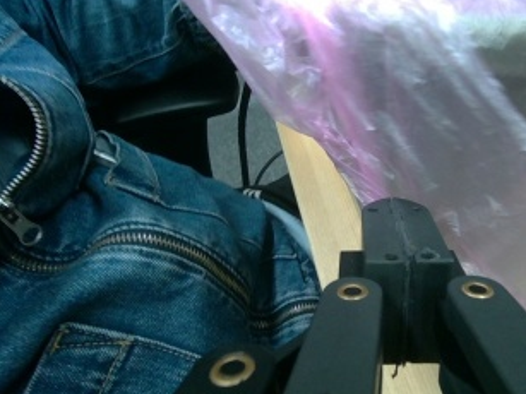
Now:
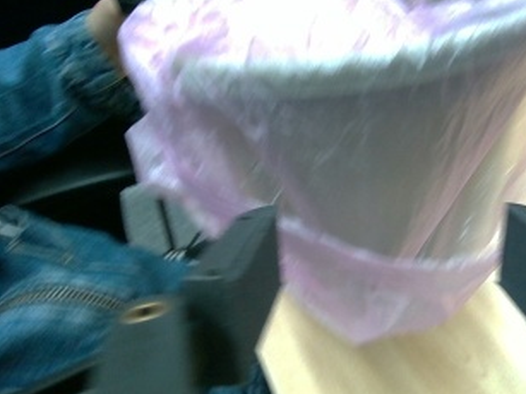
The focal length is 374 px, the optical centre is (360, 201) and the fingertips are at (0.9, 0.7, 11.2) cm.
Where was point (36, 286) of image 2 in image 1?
[129, 225]
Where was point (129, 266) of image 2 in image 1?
[212, 206]
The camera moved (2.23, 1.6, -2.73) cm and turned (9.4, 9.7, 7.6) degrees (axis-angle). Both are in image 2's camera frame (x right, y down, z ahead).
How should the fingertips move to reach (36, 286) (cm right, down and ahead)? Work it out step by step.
Match in image 1: (129, 225)
Lens distortion: small
With the camera's turn undone = (129, 225) rotated by (-9.4, -9.7, -7.6) degrees = (31, 336)
Shift in y = 336 - 286 = 50 px
Pixels from centre = 336 - 201 = 135 px
Depth = (focal length * move down - pixels from centre * move ahead) / shift = (374 * 1.6 - 135 * (-2.73)) / 50 = (598.4 - (-368.55)) / 50 = 966.95 / 50 = 19.3 cm
Right of the camera ~ -16.9 cm
Down from the camera ~ 4.4 cm
From the fingertips = (right, down, depth) - fingertips = (-16.9, 4.4, 19.3) - (0.9, 0.7, 11.2) = (-17.8, 3.7, 8.1) cm
Between the fingers? no
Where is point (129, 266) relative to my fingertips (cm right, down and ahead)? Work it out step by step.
Match in image 1: (212, 206)
Lens distortion: small
With the camera's turn undone = (212, 206) rotated by (-9.4, -9.7, -7.6) degrees = (135, 298)
Shift in y = 298 - 266 = 32 px
Pixels from centre = 298 - 201 = 97 px
Depth = (focal length * move down - pixels from centre * move ahead) / shift = (374 * 1.6 - 97 * (-2.73)) / 32 = (598.4 - (-264.81)) / 32 = 863.21 / 32 = 27.0 cm
Right of the camera ~ -16.9 cm
Down from the camera ~ 4.7 cm
From the fingertips = (right, down, depth) - fingertips = (-16.9, 4.7, 27.0) - (0.9, 0.7, 11.2) = (-17.8, 4.0, 15.8) cm
Between the fingers? no
